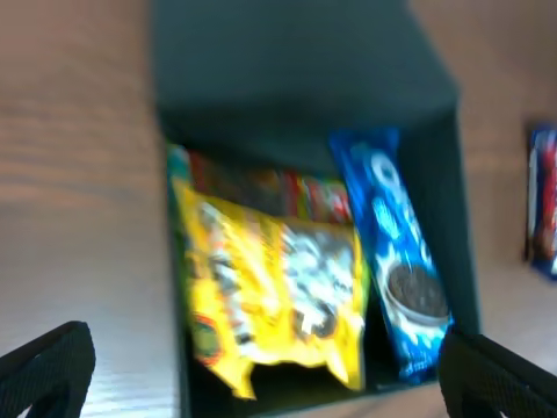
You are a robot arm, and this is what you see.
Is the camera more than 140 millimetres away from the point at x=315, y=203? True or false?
True.
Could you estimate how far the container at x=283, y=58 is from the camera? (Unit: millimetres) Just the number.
241
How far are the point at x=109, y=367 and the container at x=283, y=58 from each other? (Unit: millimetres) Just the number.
244
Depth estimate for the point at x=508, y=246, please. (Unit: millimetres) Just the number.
356
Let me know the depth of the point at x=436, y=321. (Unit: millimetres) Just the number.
246
